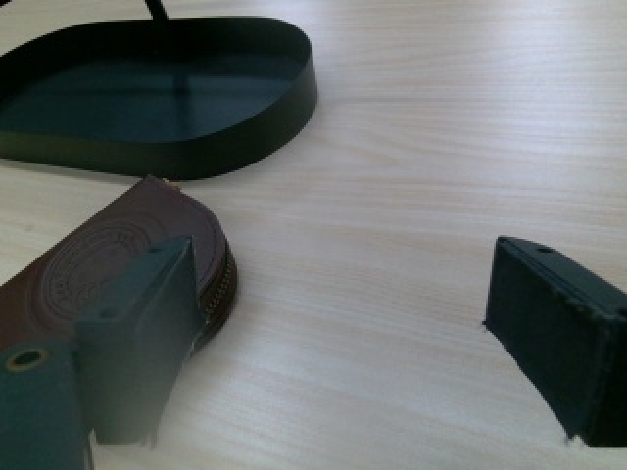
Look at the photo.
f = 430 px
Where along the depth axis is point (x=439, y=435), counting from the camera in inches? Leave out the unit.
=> 5.8
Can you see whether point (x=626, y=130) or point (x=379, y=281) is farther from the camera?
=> point (x=626, y=130)
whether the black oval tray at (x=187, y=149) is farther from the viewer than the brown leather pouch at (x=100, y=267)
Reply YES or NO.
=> YES
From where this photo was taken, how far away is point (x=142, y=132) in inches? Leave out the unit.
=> 11.7
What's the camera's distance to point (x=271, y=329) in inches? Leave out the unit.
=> 7.2
